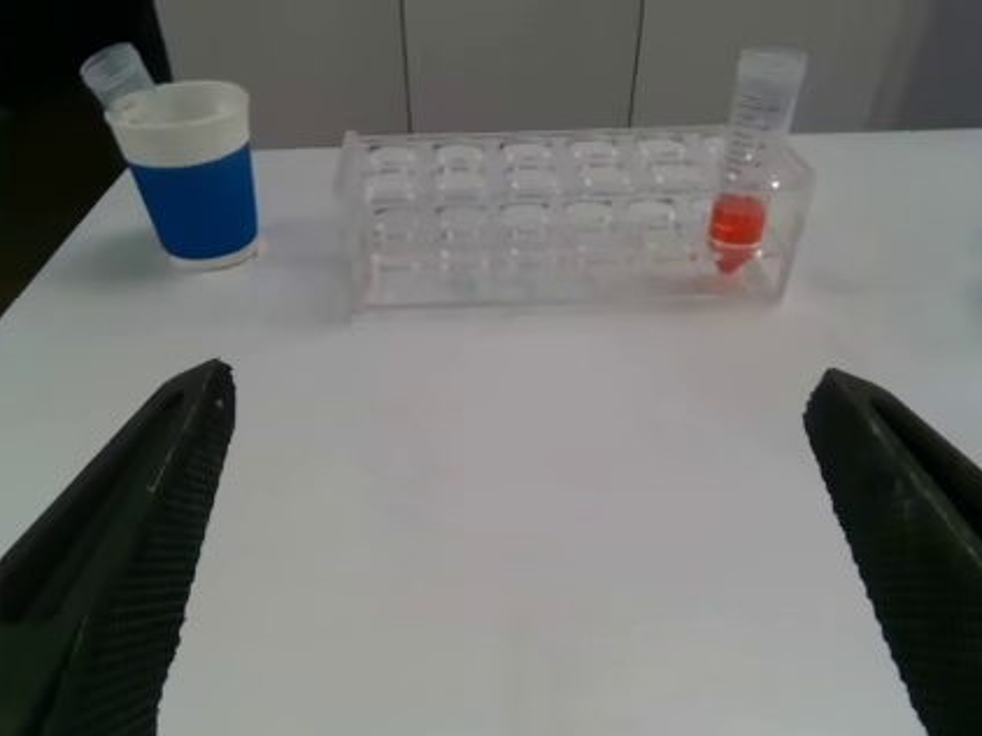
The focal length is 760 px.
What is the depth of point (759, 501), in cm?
30.4
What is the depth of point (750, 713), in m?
0.24
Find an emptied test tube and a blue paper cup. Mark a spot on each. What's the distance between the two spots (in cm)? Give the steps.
Emptied test tube: at (771, 68), depth ~ 34.5 cm
Blue paper cup: at (180, 126), depth ~ 39.5 cm
Difference across the image ~ 29.1 cm
Depth difference = 39.5 - 34.5 = 5.0 cm
Straight-line distance = sqrt(difference across the image**2 + depth difference**2) = sqrt(29.1**2 + 5.0**2) = 29.5 cm
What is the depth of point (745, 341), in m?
0.39
